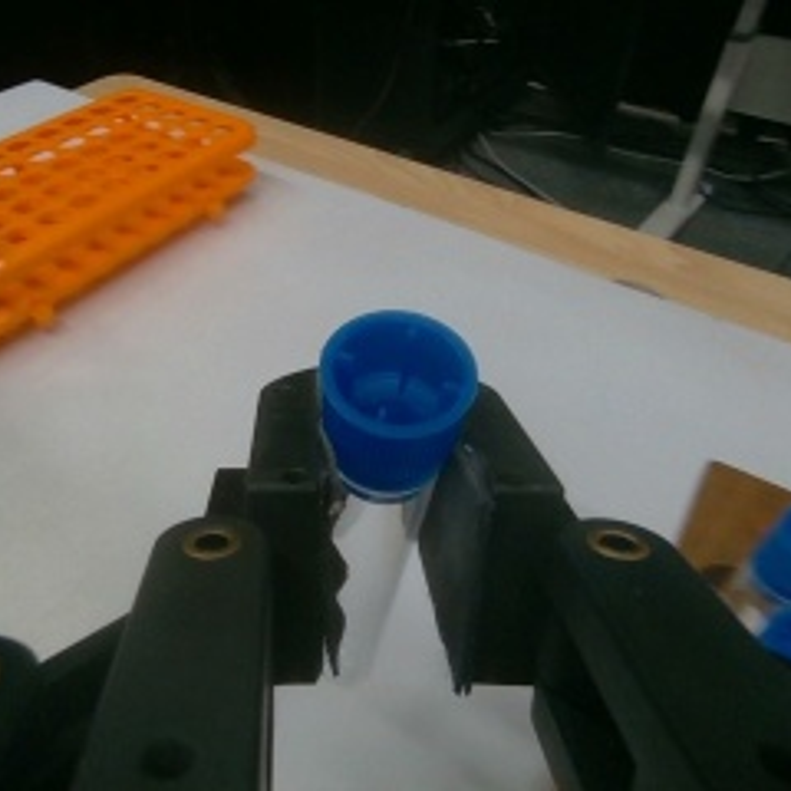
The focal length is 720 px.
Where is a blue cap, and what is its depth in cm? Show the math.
Pixel: (397, 370)
Opposite edges: (324, 405), (469, 405)
Size in the image = 469 - 324 = 145 px
True size ≈ 1.6 cm
Depth = focal length × true size / size in the image = 720 × 1.6 / 145 = 7.9 cm
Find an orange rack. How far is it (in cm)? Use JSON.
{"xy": [77, 192], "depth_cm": 40.2}
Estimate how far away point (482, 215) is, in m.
0.503
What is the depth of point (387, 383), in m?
0.083
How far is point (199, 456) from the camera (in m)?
0.321
